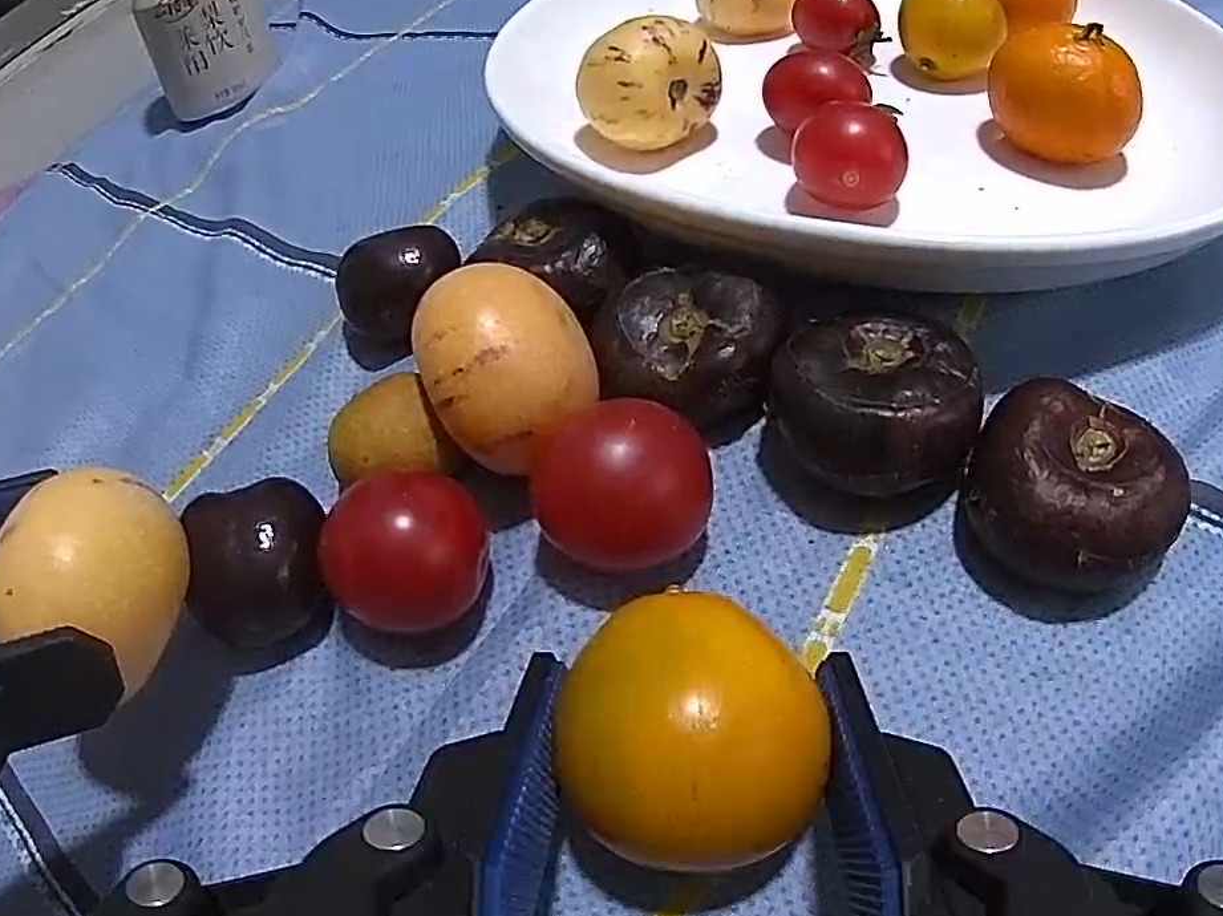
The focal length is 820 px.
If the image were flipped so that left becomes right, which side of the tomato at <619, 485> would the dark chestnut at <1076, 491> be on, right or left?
left

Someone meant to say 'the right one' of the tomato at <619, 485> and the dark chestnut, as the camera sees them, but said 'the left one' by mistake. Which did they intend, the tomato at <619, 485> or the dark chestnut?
the dark chestnut

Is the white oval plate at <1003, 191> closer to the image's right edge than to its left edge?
yes

